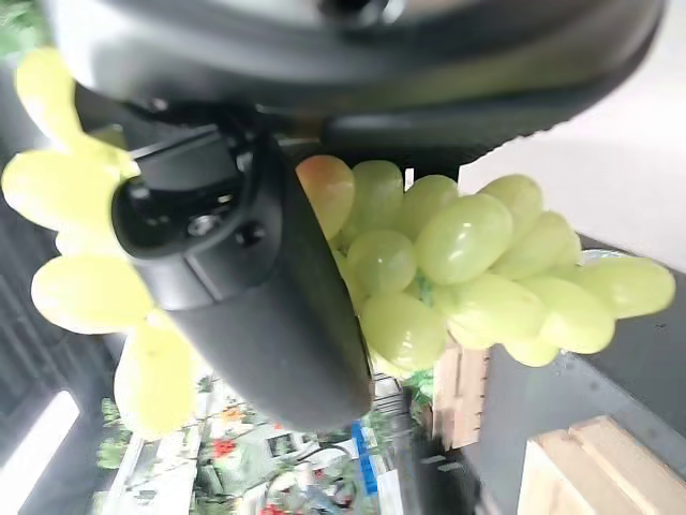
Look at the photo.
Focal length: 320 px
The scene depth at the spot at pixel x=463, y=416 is 0.926m.
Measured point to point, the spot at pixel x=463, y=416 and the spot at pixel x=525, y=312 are 0.971m apart.
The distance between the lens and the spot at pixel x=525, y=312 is 0.097m.
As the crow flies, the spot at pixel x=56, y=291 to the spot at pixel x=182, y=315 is 0.044m.
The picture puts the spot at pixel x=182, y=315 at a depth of 0.057m.
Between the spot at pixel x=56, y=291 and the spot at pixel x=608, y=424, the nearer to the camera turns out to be the spot at pixel x=56, y=291.
